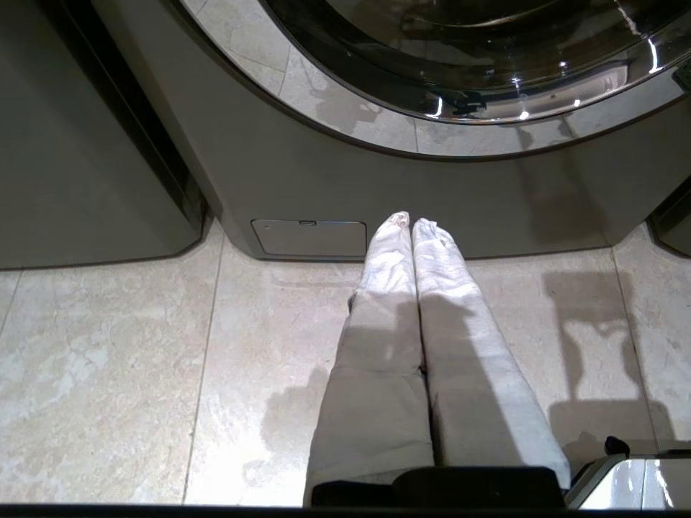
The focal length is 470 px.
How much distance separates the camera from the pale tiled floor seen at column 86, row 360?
Roughly 72.4cm.
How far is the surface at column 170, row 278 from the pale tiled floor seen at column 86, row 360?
They're about 17.2cm apart.
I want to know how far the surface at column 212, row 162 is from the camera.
It's roughly 53.1cm from the lens.
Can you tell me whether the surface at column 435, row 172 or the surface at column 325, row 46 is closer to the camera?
The nearer one is the surface at column 325, row 46.
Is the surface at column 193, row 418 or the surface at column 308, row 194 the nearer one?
That's the surface at column 308, row 194.
